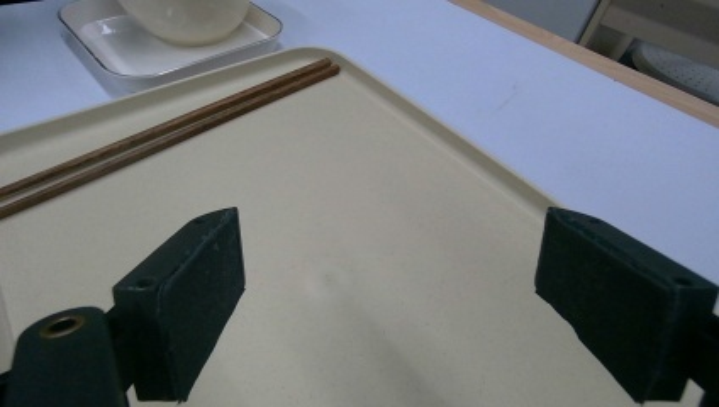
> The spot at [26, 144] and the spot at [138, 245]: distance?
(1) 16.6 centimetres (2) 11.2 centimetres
(2) 11.2 centimetres
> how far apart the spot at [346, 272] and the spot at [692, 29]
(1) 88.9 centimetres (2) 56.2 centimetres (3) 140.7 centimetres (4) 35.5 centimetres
(3) 140.7 centimetres
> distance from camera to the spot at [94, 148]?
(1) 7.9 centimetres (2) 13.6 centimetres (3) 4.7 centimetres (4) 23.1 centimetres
(4) 23.1 centimetres
